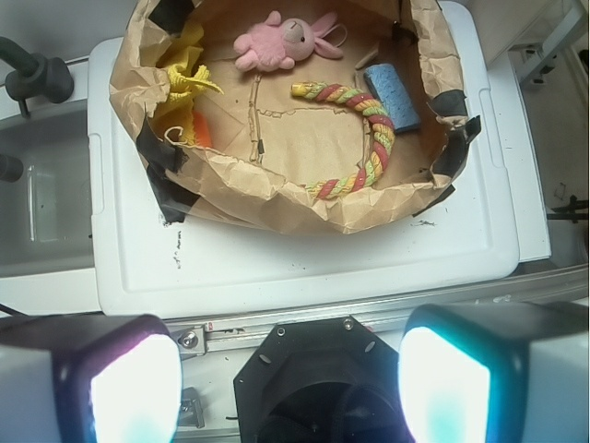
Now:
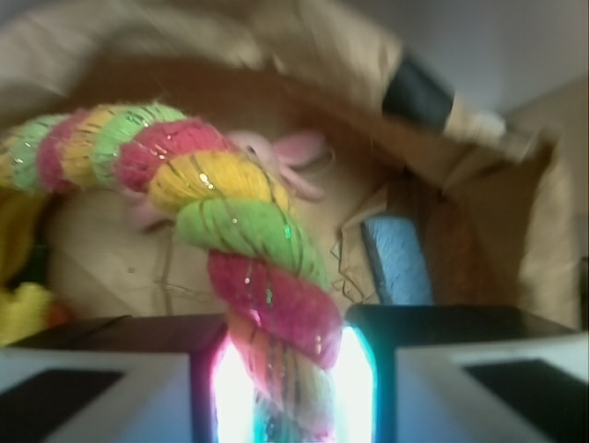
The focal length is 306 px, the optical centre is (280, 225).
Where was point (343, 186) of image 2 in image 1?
[354, 51]
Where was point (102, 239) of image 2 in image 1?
[222, 85]
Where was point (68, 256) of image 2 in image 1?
[205, 94]
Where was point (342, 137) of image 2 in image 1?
[349, 19]
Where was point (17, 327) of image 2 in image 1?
[201, 78]
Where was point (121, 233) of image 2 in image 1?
[231, 82]
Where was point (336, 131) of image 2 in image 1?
[344, 15]
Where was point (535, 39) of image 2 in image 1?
out of view
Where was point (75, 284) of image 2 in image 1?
[209, 108]
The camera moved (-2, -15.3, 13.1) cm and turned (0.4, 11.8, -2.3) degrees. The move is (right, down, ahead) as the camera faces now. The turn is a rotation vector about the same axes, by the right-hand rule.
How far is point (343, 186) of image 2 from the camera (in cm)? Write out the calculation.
Same point in image 1: (354, 51)
Lens distortion: too large to triangulate
Depth: about 18.9 cm
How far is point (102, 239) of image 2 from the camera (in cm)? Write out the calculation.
Same point in image 1: (222, 85)
Lens distortion: small
Corrected for the turn = (222, 85) rotated by (-0.4, -11.8, 2.3) degrees = (160, 75)
Disparity in y = 75 - 239 = -164 px
Pixels from centre = 75 - 225 = -150 px
Depth = (focal length * move down - pixels from centre * move ahead) / disparity = (306 * (-15.3) - (-150) * 13.1) / (-164) = (-4681.8 - (-1965)) / (-164) = -2716.8 / (-164) = 16.6 cm
